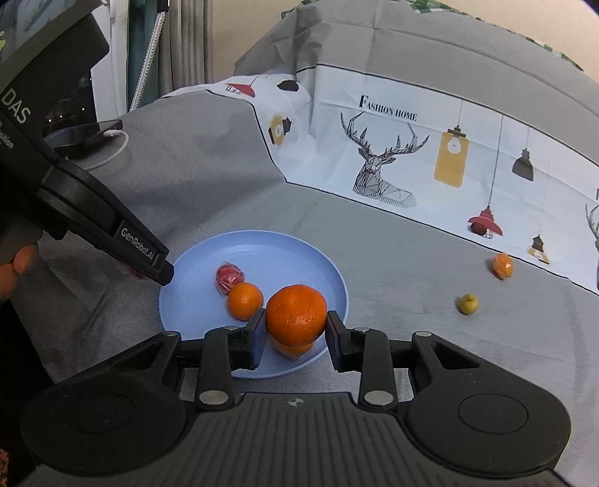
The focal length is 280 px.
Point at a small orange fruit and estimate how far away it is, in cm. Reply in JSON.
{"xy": [244, 298], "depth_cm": 26.8}
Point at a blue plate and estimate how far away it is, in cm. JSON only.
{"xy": [275, 261], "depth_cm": 34.8}
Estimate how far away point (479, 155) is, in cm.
46.6
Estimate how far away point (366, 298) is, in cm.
32.4
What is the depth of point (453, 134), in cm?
48.1
